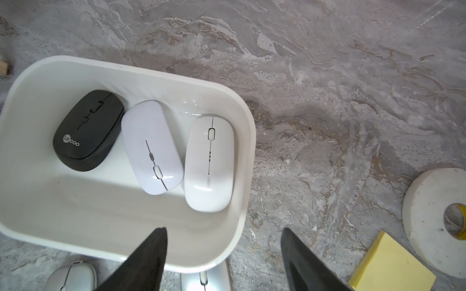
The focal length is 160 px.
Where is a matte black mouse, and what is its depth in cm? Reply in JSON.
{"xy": [88, 130], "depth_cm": 19.3}
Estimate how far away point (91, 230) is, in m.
0.163
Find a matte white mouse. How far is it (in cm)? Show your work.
Pixel: (209, 164)
Opposite edges: (185, 163), (233, 165)
Span in the image = sqrt((233 - 185)^2 + (165 - 163)^2) = 48 px
Actual span ≈ 5.6 cm
Distance = focal length * actual span / span in the image = 160 * 5.6 / 48 = 18.7 cm
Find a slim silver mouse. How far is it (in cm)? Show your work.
Pixel: (211, 280)
Opposite edges: (180, 277), (228, 275)
Span in the image = sqrt((228 - 180)^2 + (277 - 275)^2) = 48 px
Actual span ≈ 5.4 cm
Distance = focal length * actual span / span in the image = 160 * 5.4 / 48 = 18.0 cm
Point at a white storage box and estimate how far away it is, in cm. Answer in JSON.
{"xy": [89, 213], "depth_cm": 19.0}
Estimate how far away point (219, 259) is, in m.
0.142
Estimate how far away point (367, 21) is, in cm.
24.7
